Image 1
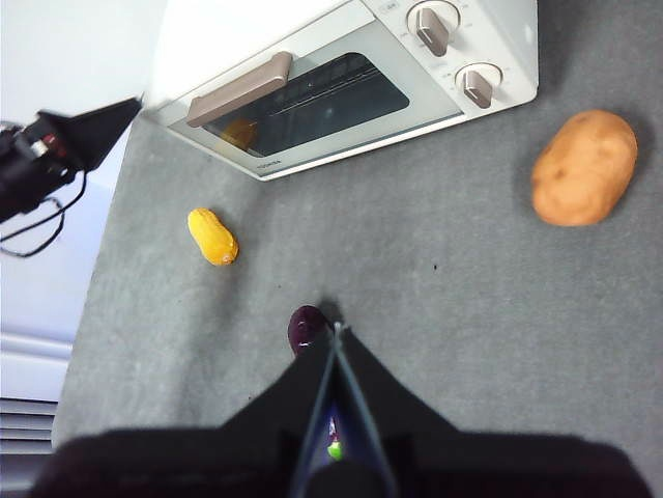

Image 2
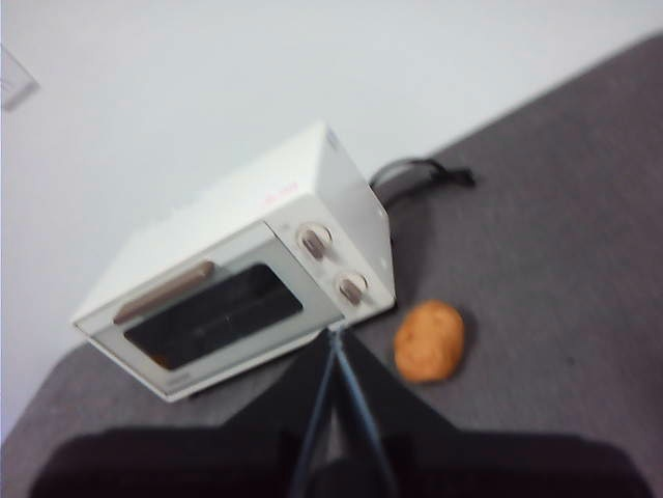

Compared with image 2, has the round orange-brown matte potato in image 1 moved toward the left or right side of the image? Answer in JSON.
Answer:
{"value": "right"}
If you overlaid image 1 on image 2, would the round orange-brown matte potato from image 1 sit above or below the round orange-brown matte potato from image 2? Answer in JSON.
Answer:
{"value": "above"}
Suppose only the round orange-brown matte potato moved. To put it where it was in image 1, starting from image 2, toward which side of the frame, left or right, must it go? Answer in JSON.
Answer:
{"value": "right"}
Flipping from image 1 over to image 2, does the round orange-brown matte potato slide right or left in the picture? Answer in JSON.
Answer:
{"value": "left"}
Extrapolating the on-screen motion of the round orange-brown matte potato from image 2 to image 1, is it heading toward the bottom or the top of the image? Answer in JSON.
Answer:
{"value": "the top"}
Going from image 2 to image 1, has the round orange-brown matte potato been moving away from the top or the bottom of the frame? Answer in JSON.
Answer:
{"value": "the bottom"}
